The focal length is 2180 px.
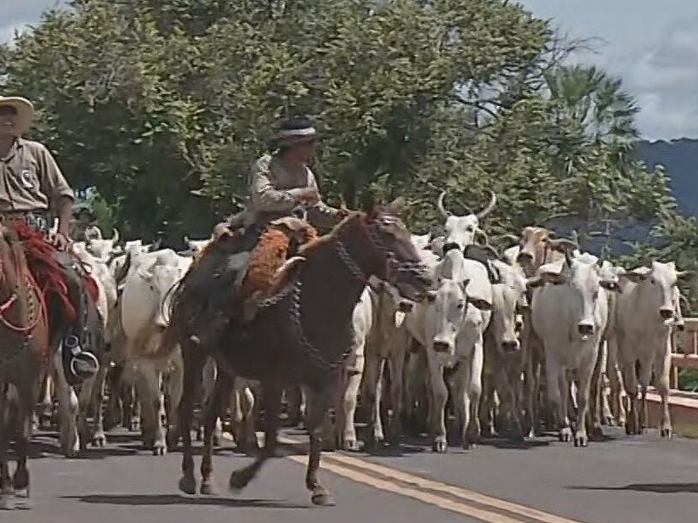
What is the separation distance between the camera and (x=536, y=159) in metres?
40.4

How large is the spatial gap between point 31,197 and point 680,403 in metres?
11.9

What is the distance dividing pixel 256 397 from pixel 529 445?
368cm

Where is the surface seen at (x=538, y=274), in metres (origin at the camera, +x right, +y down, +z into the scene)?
(2.01, 0.14, 23.44)

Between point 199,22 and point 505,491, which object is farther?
point 199,22

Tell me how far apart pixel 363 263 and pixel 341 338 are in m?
0.60

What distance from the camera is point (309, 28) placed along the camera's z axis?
145ft

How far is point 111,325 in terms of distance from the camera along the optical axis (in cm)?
2281

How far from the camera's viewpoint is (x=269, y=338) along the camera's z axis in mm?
16289

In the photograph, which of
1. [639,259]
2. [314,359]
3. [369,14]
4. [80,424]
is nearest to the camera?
[314,359]

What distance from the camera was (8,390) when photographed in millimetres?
16259

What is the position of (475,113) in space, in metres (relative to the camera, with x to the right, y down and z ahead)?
(2.30, -2.71, 40.20)

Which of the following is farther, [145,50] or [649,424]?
[145,50]

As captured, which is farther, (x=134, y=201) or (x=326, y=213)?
(x=134, y=201)

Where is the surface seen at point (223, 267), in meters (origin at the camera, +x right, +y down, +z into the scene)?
(-0.97, 0.04, 16.74)

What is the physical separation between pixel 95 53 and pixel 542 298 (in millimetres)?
21264

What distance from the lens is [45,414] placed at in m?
24.4

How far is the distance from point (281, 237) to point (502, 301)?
267 inches

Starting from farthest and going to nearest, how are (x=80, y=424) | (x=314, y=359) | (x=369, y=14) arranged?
(x=369, y=14) > (x=80, y=424) > (x=314, y=359)

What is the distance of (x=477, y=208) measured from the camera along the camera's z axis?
3714cm

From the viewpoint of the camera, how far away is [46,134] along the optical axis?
43.6 metres

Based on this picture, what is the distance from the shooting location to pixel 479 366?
2247 cm

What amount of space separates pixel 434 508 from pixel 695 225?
27751mm
